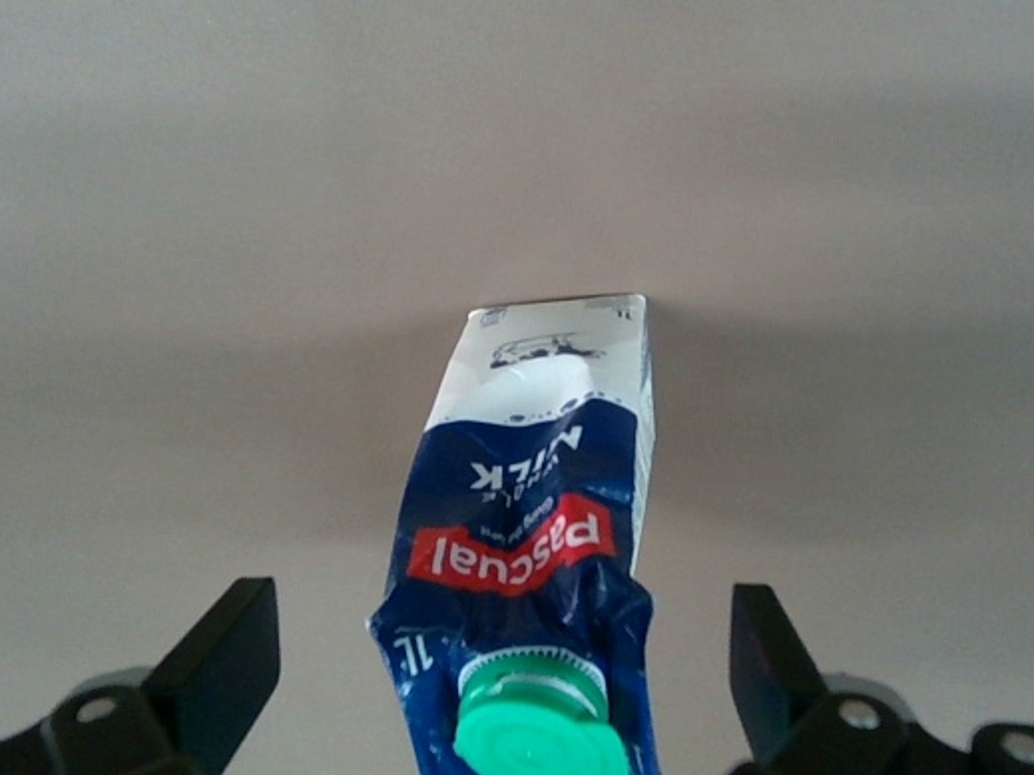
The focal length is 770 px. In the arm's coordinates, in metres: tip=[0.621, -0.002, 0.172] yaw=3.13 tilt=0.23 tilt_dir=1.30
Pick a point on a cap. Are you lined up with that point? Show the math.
Cap: pixel (540, 730)
Going straight down, the gripper lands at: (512, 602)
Gap right in the picture ≈ 0.008 m
Gap up in the picture ≈ -0.012 m
Picture right, in the arm's axes = (cos(yaw), sin(yaw)) = (cos(3.13), sin(3.13)) = (-1.000, 0.012)
Picture up, in the arm's axes = (-sin(yaw), cos(yaw)) = (-0.012, -1.000)
Move = gap right · picture right + gap up · picture up = 0.008 · (-1.000, 0.012) + (-0.012) · (-0.012, -1.000) = (-0.008, 0.012) m
New position = tip + move = (0.621, -0.002) + (-0.008, 0.012) = (0.613, 0.010) m
Distance to move = √((-0.008)² + 0.012²) = 0.014 m
Lined up (within 0.02 m)? 0.014 < 0.02, so yes
